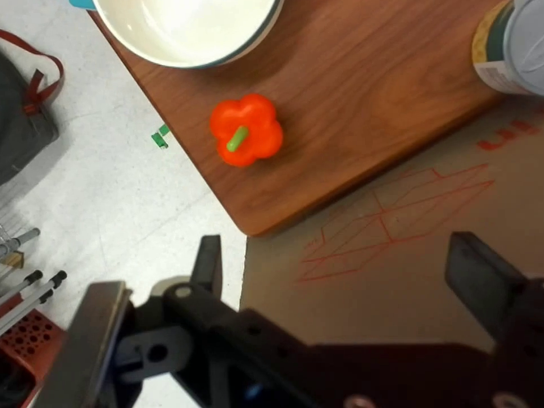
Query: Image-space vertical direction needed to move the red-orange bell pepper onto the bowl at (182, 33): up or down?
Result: up
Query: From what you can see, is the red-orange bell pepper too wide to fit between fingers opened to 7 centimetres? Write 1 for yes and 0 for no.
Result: 0
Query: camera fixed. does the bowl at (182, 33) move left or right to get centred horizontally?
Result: right
